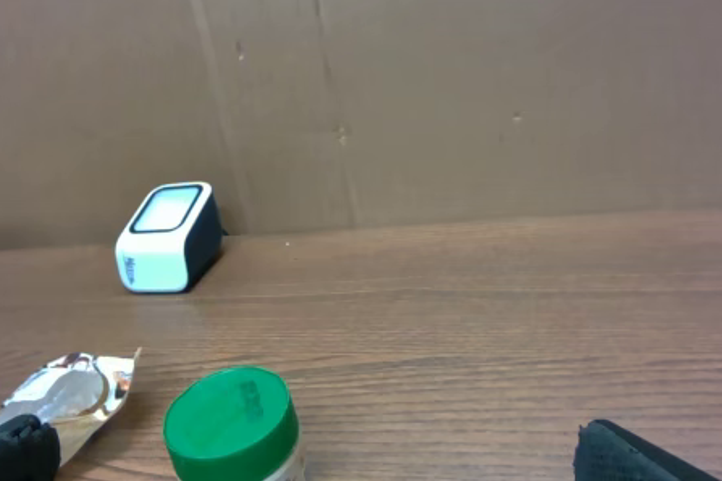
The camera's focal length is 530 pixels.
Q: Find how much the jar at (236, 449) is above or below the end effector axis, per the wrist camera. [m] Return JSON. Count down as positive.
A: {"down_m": 0.110}
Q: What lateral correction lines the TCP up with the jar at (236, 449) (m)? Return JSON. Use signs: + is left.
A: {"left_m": 0.042}
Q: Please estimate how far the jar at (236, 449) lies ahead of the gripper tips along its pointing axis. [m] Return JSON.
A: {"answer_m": 0.108}
